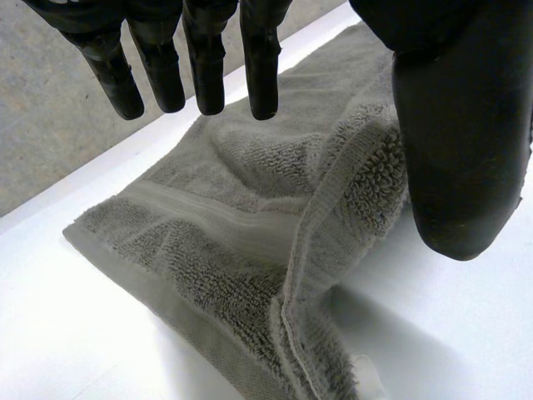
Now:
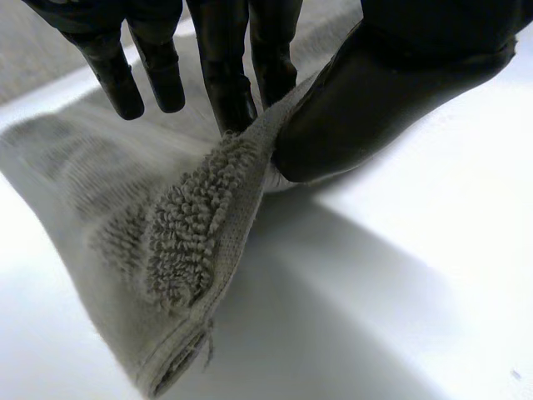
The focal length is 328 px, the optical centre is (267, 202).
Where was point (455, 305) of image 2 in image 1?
out of view
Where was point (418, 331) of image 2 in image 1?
out of view
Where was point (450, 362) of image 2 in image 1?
out of view
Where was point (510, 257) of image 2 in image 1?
out of view
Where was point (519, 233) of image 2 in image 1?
out of view
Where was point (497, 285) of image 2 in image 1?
out of view
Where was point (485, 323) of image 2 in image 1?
out of view
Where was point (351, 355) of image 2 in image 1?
out of view
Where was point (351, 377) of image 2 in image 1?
out of view
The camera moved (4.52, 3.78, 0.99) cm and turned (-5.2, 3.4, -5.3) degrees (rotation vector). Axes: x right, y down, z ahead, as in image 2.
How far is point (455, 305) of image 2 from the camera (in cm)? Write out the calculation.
In image 1: out of view, so can't triangulate
Estimated depth ~ 21.2 cm
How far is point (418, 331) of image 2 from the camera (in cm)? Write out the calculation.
In image 1: out of view, so can't triangulate
Estimated depth ~ 20.5 cm
